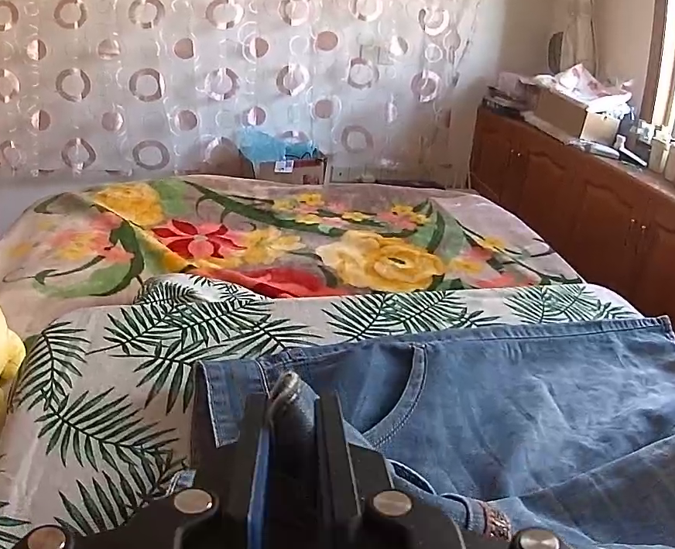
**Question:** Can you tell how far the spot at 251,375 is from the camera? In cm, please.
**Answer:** It's about 30.8 centimeters away.

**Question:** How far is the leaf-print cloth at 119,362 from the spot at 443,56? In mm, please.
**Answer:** It comes to 2004 millimeters.

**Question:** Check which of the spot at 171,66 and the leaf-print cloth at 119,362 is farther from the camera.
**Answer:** The spot at 171,66 lies farther out.

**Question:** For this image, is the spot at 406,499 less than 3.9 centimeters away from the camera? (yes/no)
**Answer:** no

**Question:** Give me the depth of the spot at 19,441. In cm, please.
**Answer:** 25.1 centimeters from the camera.

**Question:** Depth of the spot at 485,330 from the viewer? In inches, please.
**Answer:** Roughly 16.1 inches.

